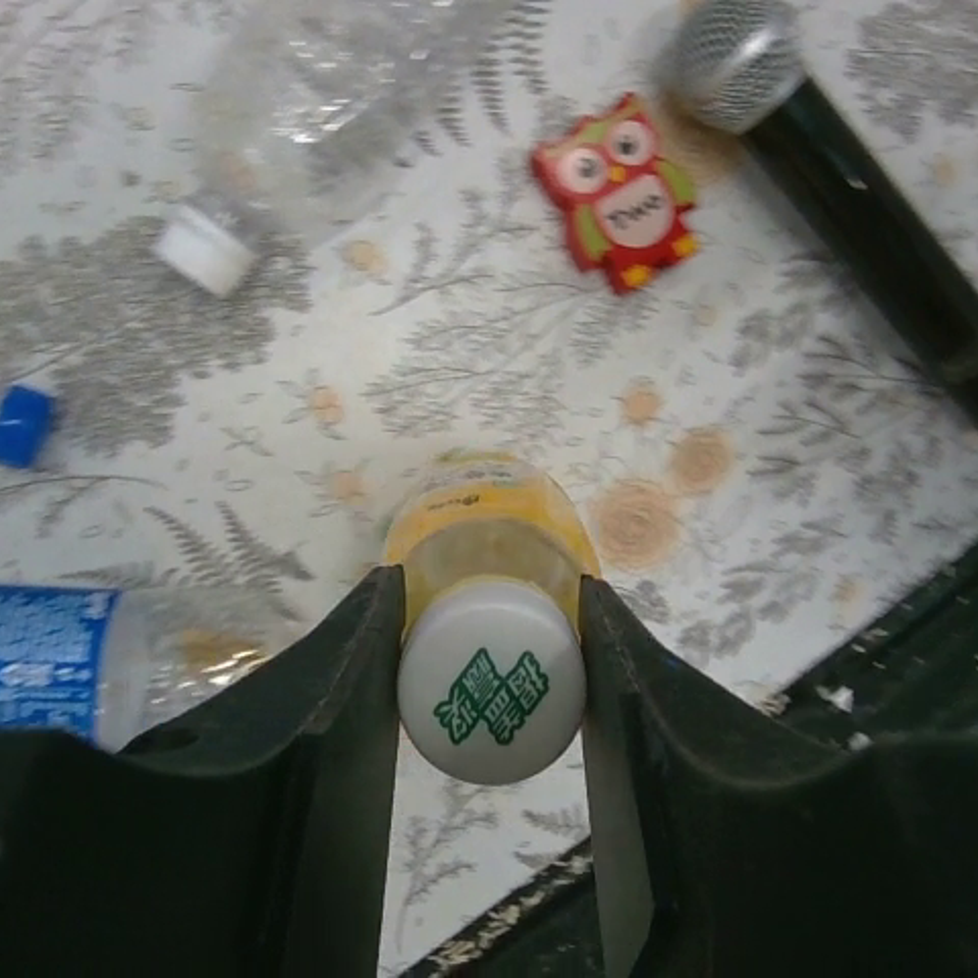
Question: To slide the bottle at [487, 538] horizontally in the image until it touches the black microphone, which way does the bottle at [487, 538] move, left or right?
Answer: Right

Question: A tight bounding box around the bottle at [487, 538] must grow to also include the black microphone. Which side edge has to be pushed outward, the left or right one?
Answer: Right

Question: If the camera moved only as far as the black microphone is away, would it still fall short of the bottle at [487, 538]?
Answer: No

